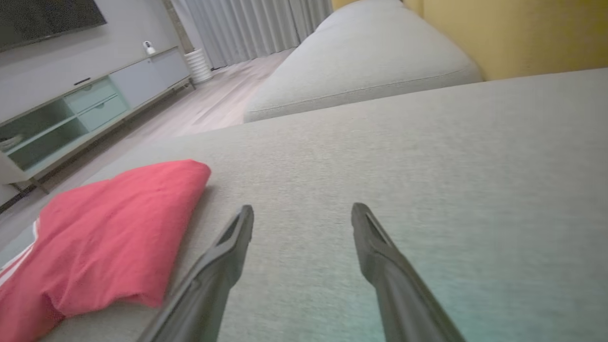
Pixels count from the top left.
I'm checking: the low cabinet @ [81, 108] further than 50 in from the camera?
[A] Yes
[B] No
[A]

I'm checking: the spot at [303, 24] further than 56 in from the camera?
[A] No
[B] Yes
[B]

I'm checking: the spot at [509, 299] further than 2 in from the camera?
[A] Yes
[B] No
[A]

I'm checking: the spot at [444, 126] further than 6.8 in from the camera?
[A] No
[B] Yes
[B]

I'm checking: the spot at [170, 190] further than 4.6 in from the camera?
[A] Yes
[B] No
[A]

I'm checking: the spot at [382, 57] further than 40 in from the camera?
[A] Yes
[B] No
[B]

